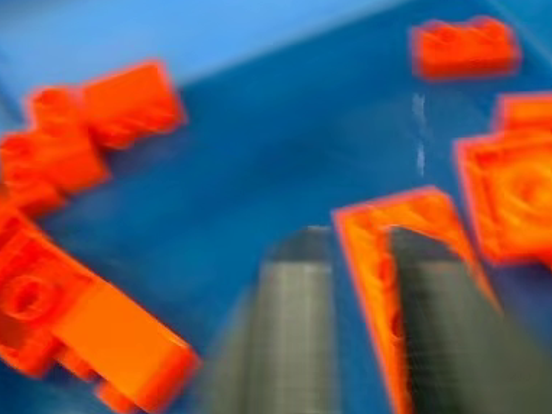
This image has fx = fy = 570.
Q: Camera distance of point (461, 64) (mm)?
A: 195
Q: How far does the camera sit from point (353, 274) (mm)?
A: 161
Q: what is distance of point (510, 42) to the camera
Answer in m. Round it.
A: 0.20
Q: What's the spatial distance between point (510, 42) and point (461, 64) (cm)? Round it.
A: 2
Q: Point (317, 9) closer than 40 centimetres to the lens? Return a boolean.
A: true
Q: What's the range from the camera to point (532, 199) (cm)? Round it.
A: 15
